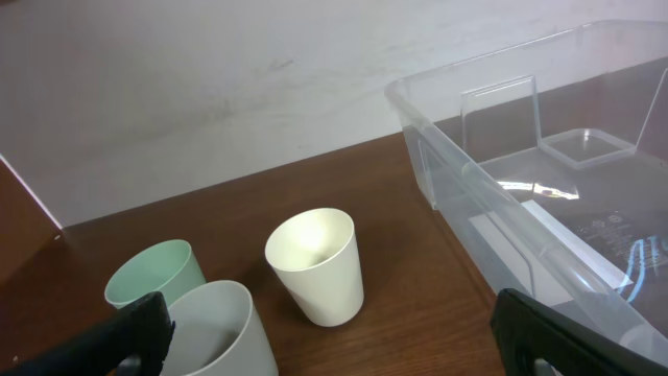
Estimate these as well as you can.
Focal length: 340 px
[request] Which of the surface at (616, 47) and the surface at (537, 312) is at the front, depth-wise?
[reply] surface at (537, 312)
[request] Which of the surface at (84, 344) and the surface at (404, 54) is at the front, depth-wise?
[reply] surface at (84, 344)
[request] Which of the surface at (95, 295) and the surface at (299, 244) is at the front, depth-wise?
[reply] surface at (299, 244)
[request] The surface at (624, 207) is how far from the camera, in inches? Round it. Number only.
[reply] 13
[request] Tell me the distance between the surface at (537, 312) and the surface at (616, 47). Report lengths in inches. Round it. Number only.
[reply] 18
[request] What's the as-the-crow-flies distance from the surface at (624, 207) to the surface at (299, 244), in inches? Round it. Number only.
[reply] 12
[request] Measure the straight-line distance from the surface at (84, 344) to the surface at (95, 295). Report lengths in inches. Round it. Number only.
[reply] 19
